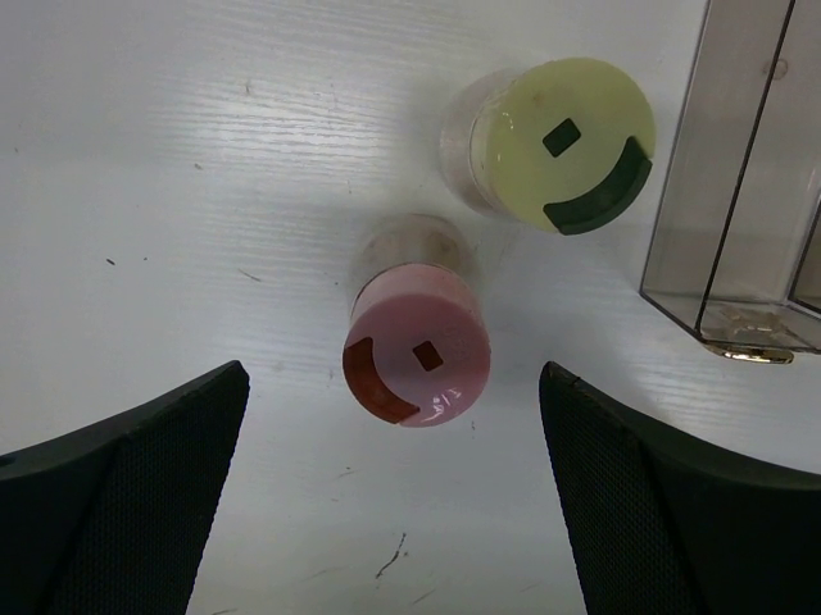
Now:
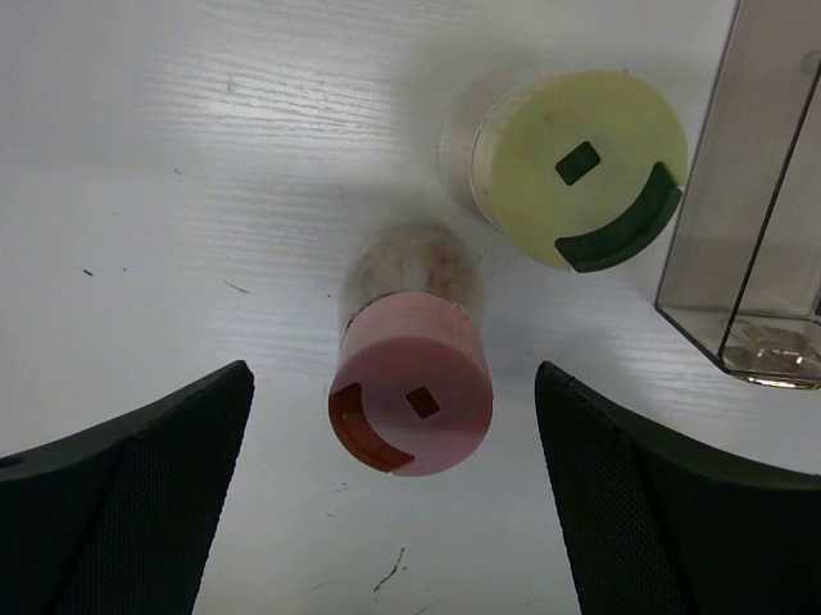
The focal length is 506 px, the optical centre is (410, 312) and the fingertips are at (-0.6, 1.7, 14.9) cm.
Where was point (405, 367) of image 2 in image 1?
[412, 322]
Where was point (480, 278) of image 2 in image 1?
[477, 263]
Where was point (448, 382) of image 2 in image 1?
[450, 336]
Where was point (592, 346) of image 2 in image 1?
[586, 333]
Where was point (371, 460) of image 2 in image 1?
[381, 412]
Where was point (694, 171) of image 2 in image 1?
[670, 172]
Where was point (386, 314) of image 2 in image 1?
[394, 280]
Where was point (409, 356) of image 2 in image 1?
[416, 312]
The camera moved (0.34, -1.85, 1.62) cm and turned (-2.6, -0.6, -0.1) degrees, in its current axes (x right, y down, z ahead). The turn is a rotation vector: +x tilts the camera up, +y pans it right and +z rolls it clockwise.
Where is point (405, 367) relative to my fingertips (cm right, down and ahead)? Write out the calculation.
Match in image 1: (412, 322)
Lens distortion: small
Without the rotation = (412, 322) rotated by (2.6, 0.6, 0.1) degrees = (417, 299)
Shift in y = 299 - 367 = -68 px
Pixels from centre = 299 - 312 = -13 px
Depth = (focal length * move down - pixels from centre * move ahead) / shift = (506 * (-1.85) - (-13) * 1.62) / (-68) = (-936.1 - (-21.06)) / (-68) = -915.04 / (-68) = 13.5 cm
Right of the camera = (x - centre x) * depth / focal length = (405 - 410) * 13.5 / 506 = -0.1 cm
Down from the camera = (y - centre y) * depth / focal length = (367 - 312) * 13.5 / 506 = 1.5 cm
Offset = (right, down, depth) - fingertips = (-0.1, 1.5, 13.5) - (-0.6, 1.7, 14.9) = (0.5, -0.2, -1.4) cm
Would the fingertips close on that exact spot? maybe
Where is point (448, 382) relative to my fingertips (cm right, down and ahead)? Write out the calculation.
Match in image 1: (450, 336)
Lens distortion: small
Without the rotation = (450, 336) rotated by (2.6, 0.6, 0.1) degrees = (455, 313)
Shift in y = 313 - 382 = -69 px
Pixels from centre = 313 - 312 = 1 px
Depth = (focal length * move down - pixels from centre * move ahead) / shift = (506 * (-1.85) - 1 * 1.62) / (-69) = (-936.1 - 1.62) / (-69) = -937.72 / (-69) = 13.6 cm
Right of the camera = (x - centre x) * depth / focal length = (448 - 410) * 13.6 / 506 = 1.0 cm
Down from the camera = (y - centre y) * depth / focal length = (382 - 312) * 13.6 / 506 = 1.9 cm
Offset = (right, down, depth) - fingertips = (1.0, 1.9, 13.6) - (-0.6, 1.7, 14.9) = (1.6, 0.2, -1.3) cm
Would the fingertips close on that exact spot? yes
